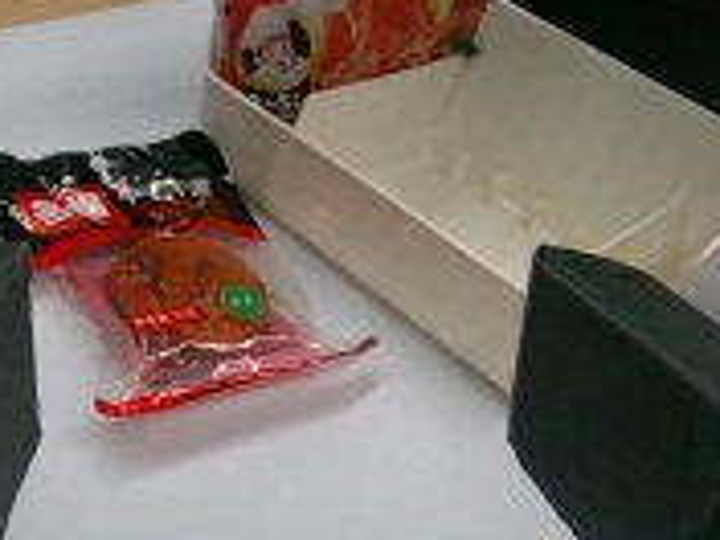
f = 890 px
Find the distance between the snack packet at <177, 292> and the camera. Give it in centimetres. 32.2 centimetres
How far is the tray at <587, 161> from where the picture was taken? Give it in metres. 0.455 metres
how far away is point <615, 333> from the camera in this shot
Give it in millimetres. 92 millimetres
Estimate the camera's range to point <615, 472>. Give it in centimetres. 9.1 centimetres
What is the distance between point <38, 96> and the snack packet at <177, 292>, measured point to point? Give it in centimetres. 17.9 centimetres
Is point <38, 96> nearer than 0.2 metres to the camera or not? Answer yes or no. no
